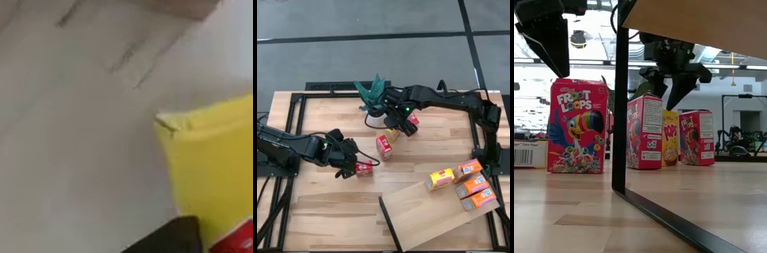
(1) How far does the spot at pixel x=52, y=20 lie from the point of view of this shot?
(A) 21.9 centimeters
(B) 14.0 centimeters
Solution: (A)
(2) How far does the spot at pixel x=171, y=79 lie from the point of view of this shot?
(A) 36.6 centimeters
(B) 21.9 centimeters
Solution: (B)
(3) How far does the spot at pixel x=20, y=195 lie from the point of view of this shot?
(A) 47.9 centimeters
(B) 22.5 centimeters
(C) 102.0 centimeters
(D) 10.6 centimeters
Solution: (B)
(4) How far does the spot at pixel x=240, y=232 lie from the point of view of this shot?
(A) 10.2 centimeters
(B) 5.2 centimeters
Solution: (A)
